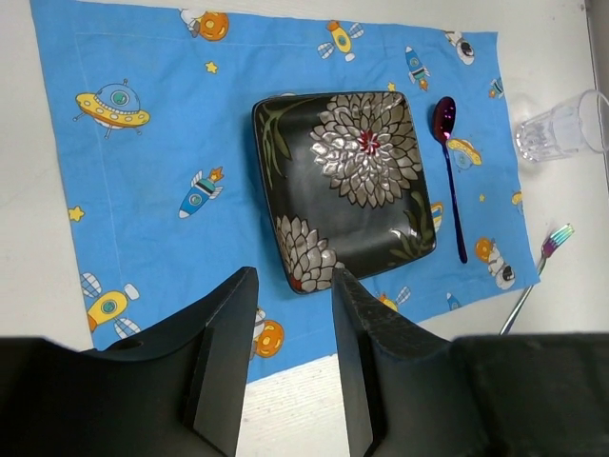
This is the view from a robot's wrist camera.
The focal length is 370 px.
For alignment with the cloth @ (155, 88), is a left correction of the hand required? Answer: yep
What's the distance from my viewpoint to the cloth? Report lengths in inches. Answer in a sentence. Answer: I'd say 13.1 inches.
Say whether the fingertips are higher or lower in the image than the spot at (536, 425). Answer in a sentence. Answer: In the image, the fingertips appear higher than the spot at (536, 425).
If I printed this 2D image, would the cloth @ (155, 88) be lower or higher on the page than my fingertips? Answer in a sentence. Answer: The cloth @ (155, 88) is higher in the 2D image.
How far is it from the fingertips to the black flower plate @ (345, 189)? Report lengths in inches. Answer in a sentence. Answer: I'd put it at 10.4 inches.
